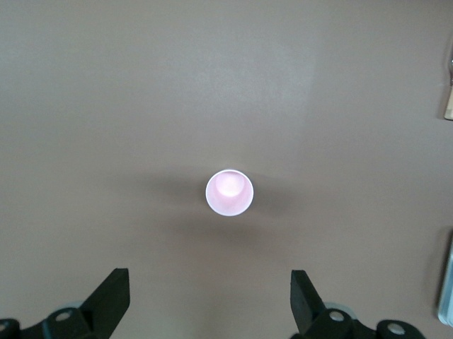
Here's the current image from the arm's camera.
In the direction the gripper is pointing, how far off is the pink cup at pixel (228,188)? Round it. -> 36 cm.
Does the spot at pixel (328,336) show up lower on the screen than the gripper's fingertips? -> Yes.
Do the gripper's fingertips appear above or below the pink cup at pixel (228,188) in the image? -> Below.
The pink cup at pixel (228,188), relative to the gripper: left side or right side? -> Right.
